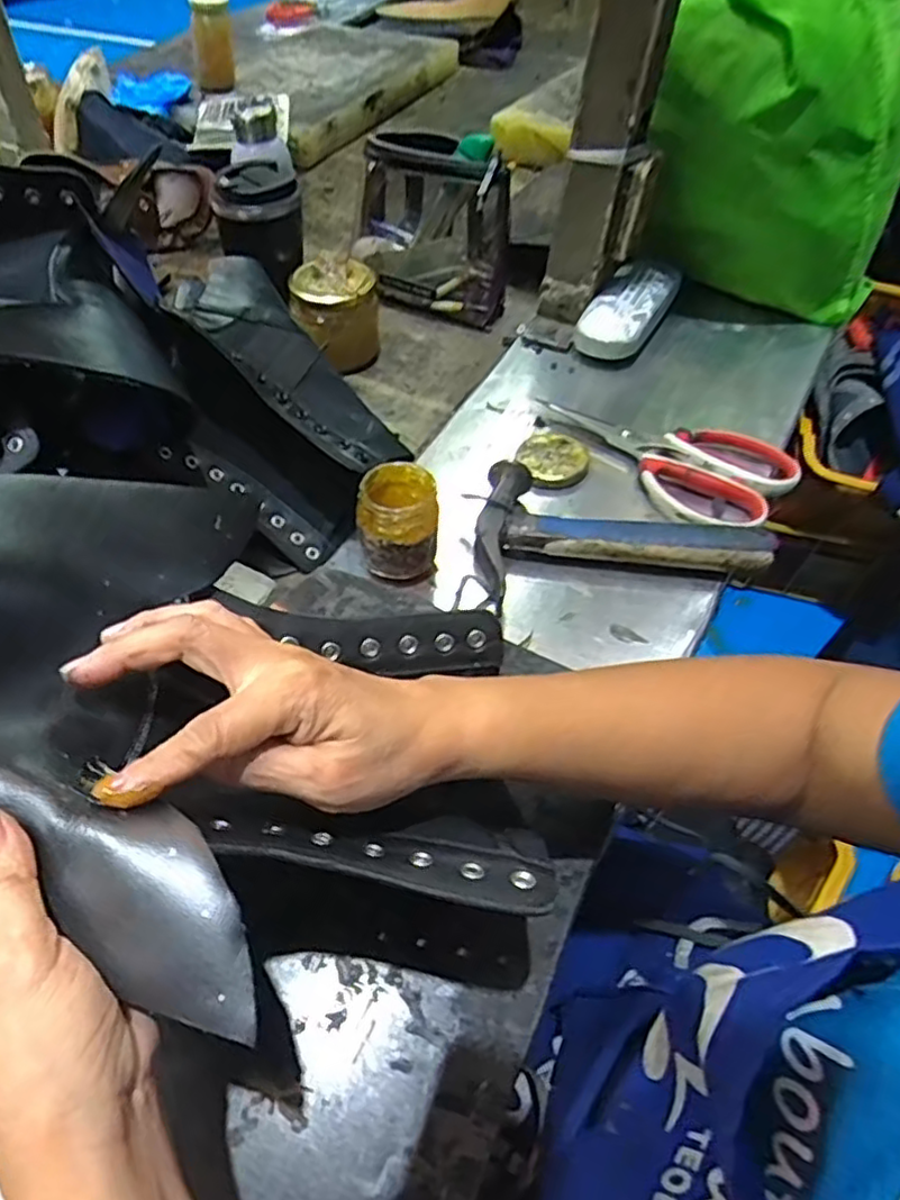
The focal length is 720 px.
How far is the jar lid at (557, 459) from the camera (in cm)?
59.9
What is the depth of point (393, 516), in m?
0.498
